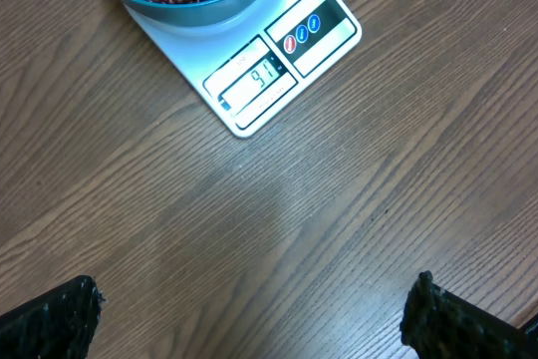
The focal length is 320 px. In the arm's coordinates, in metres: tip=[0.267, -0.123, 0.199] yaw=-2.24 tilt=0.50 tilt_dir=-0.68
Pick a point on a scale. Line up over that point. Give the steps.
Scale: at (250, 59)
Where the gripper would land: (255, 227)
Offset right in the image ~ -0.006 m
Offset up in the image ~ 0.149 m
Image right, in the arm's axes = (cos(yaw), sin(yaw)) = (cos(-2.24), sin(-2.24)) = (-0.620, -0.784)
Image up, in the arm's axes = (-sin(yaw), cos(yaw)) = (0.784, -0.620)
Move = offset right * image right + offset up * image up = -0.006 * (-0.620, -0.784) + 0.149 * (0.784, -0.620) = (0.121, -0.088) m
New position = tip + move = (0.267, -0.123) + (0.121, -0.088) = (0.388, -0.211) m
Distance to move = sqrt(0.121**2 + (-0.088)**2) = 0.150 m
Lined up before the move (within 0.02 m)? 0.150 >= 0.02, so no
